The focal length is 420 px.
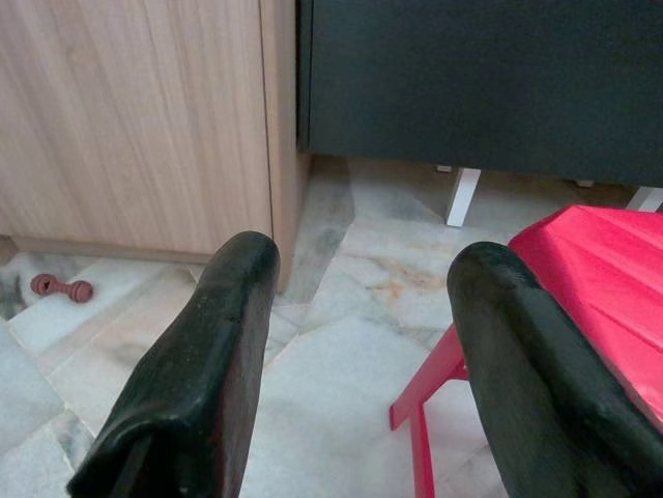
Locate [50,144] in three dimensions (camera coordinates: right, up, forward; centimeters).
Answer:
(-42.7, 15.5, 62.7)

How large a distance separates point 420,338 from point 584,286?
525mm

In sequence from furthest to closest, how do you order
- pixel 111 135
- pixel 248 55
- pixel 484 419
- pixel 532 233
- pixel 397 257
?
pixel 397 257
pixel 111 135
pixel 248 55
pixel 532 233
pixel 484 419

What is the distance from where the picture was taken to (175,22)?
0.496 m

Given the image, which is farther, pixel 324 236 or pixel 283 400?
pixel 324 236

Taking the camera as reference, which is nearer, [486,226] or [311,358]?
[311,358]

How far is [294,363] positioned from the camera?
28.55 inches

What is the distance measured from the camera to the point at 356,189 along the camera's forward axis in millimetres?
1105

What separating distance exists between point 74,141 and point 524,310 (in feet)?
2.337

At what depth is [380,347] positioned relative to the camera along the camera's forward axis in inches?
30.02

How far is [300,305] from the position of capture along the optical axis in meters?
0.817

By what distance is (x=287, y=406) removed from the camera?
66.9 cm

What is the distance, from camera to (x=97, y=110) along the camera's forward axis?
1.915 ft

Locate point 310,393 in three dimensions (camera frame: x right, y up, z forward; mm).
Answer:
(-40, -238, 688)

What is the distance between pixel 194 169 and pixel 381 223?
498mm

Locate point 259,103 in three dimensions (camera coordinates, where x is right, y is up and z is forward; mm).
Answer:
(-100, 193, 558)

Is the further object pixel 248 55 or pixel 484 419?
pixel 248 55

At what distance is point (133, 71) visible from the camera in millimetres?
541

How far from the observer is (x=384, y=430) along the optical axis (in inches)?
25.67

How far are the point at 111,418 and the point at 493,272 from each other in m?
0.073

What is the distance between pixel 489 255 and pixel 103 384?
74.4 centimetres

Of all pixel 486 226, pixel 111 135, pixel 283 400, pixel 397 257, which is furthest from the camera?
pixel 486 226
